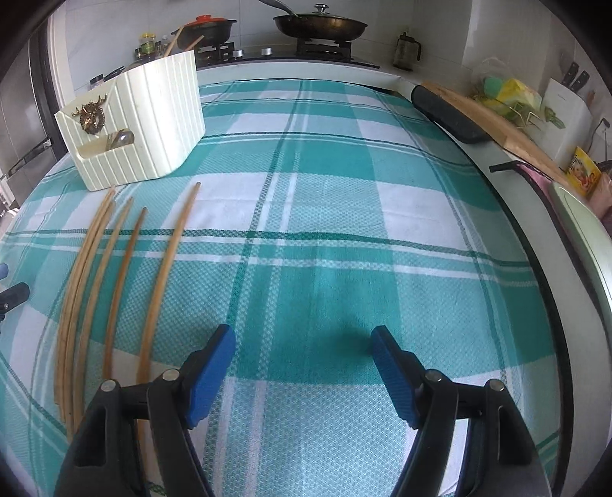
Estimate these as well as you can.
What is the direct line distance between the surface at 209,250 and the surface at 383,98?
=> 51.0 cm
Is the surface at 383,98 in excess of 18 cm from the lens? Write 1 for yes and 0 for no.
=> 1
Compute the depth of the surface at 209,261 in camera coordinates.
=> 14.7 cm
What's the difference between how far the surface at 360,215 is and how far the surface at 209,250 is from the camera?
=> 2.4 cm
